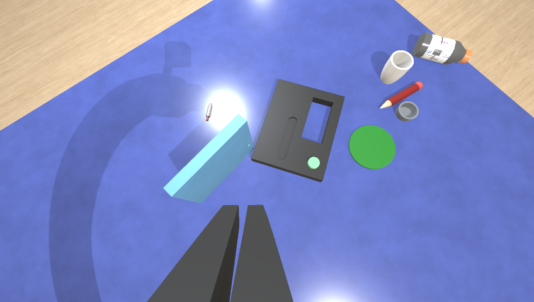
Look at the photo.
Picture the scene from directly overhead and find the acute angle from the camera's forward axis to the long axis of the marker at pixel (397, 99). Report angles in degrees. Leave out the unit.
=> 64
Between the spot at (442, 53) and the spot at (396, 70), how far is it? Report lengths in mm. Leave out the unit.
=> 137
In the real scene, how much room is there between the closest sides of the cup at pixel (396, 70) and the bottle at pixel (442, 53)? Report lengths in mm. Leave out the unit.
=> 56
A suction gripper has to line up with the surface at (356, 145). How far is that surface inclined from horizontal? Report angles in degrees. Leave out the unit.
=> 0
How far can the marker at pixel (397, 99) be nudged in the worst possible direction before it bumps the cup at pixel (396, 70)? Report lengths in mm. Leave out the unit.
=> 27
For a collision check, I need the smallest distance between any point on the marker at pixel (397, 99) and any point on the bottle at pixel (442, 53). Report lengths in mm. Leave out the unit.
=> 64
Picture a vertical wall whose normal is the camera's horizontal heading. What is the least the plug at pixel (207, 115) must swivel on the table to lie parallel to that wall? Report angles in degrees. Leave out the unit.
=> 82
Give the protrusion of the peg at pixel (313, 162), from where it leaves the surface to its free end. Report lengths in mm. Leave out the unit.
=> 8
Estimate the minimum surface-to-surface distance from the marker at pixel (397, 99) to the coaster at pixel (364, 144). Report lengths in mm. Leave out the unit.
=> 43
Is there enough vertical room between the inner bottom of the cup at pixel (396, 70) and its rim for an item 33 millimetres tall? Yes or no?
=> yes
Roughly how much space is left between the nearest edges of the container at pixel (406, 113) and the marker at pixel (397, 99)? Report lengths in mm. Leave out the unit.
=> 7
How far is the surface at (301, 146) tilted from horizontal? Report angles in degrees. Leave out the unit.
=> 0
